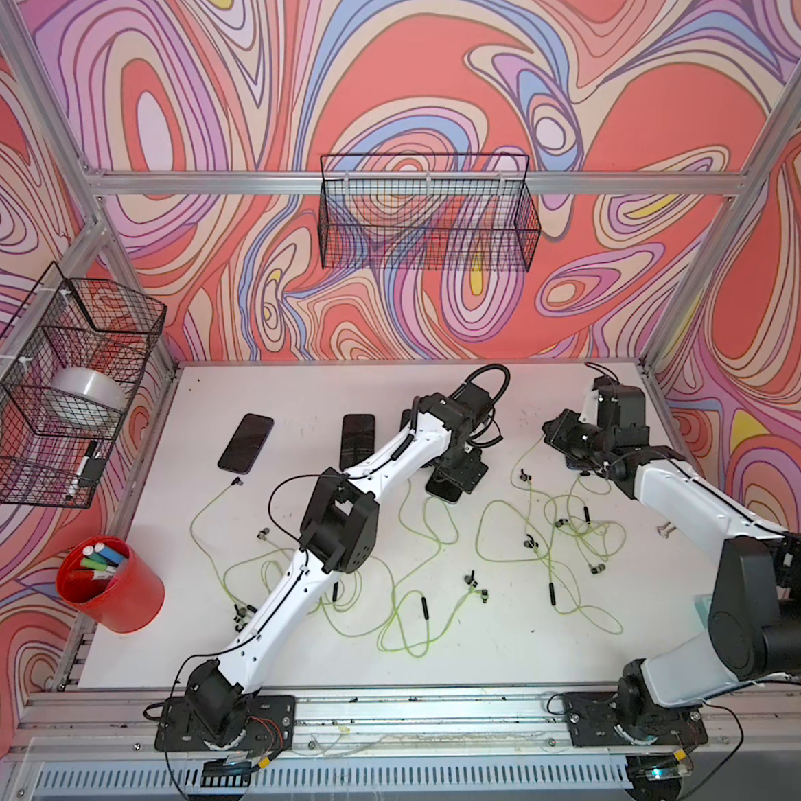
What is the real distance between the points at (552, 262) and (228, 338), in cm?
75.8
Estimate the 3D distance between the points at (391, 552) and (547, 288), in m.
0.67
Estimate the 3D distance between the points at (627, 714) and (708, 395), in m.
0.68
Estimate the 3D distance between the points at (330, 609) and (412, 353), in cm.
64.6
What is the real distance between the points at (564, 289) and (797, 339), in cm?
43.7
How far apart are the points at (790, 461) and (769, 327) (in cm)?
23.3
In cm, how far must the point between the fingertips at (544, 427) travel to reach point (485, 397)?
14.6
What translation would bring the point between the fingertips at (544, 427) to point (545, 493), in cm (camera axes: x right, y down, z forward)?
2.4, 13.2, 7.4
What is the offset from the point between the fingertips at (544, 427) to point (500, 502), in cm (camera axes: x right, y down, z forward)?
-6.9, 14.8, 5.8
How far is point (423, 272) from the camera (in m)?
1.09
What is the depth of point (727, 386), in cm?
98.8
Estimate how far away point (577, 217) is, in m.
0.99
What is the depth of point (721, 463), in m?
1.02
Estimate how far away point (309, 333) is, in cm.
120.5
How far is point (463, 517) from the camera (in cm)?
97.1
